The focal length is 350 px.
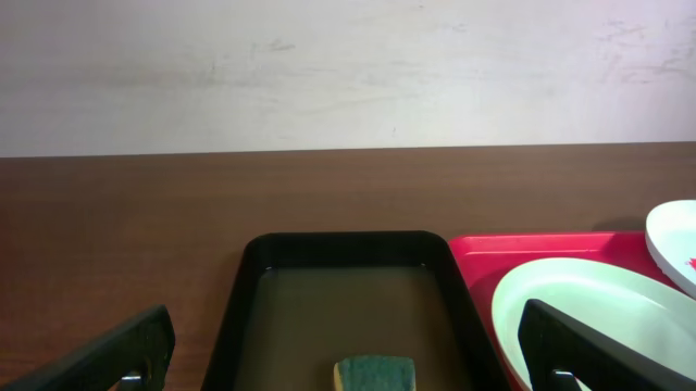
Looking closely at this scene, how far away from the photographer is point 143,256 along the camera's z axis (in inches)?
14.86

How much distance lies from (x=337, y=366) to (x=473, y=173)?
412 mm

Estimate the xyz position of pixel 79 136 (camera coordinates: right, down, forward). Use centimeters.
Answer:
(-46.6, -10.5, 60.4)

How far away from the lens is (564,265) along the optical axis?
1.117 ft

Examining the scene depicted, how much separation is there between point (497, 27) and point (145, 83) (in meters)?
0.568

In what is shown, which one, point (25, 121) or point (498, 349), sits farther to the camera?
point (25, 121)

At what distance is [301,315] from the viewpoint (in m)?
0.302

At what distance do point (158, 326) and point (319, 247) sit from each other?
26.2 centimetres

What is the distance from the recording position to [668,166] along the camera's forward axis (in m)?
0.590

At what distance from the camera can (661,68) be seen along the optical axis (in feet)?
1.943

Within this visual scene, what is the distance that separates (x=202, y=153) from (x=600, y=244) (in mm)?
604

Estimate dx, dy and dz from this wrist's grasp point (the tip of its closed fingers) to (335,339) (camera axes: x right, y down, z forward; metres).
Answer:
(-0.010, 0.081, 0.187)

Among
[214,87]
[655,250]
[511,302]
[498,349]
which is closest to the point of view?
[498,349]

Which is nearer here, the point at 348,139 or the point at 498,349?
the point at 498,349

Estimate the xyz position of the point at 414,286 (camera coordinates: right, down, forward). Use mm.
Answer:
(62, 85, 334)

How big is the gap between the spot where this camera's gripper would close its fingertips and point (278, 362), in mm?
198

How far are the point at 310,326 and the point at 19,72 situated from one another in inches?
24.73

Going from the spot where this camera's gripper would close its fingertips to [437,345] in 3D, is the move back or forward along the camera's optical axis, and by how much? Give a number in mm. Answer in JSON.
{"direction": "forward", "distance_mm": 184}

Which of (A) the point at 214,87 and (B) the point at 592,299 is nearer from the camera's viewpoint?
(B) the point at 592,299

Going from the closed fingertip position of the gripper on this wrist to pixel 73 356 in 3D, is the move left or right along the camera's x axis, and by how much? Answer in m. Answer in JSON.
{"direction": "left", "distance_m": 0.051}

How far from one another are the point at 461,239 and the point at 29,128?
716mm

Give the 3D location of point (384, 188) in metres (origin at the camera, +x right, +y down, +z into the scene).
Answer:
(0.051, -0.012, 0.515)

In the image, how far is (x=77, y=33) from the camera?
0.526 metres

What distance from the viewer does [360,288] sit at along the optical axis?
0.332 meters

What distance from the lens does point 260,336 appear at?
28.3 cm

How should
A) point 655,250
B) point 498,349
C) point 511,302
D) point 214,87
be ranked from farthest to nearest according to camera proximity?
point 214,87, point 655,250, point 511,302, point 498,349

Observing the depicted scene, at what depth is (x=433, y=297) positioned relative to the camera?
0.323 m
